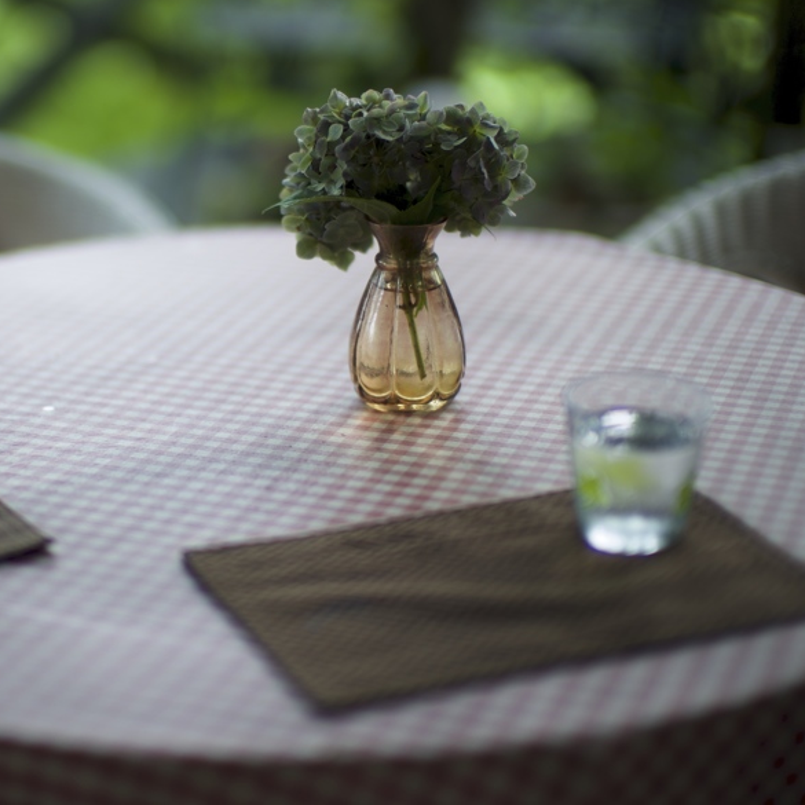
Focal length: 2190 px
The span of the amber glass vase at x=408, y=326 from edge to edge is 0.08 meters.
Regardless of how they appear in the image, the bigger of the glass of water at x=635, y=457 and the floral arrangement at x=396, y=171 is the floral arrangement.
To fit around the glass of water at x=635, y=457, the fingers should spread 0.08 meters.
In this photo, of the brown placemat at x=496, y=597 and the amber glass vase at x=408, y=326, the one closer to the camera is the brown placemat.
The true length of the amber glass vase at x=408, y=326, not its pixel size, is 0.13 meters.
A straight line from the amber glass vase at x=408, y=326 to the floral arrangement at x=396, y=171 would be 0.12 meters long.
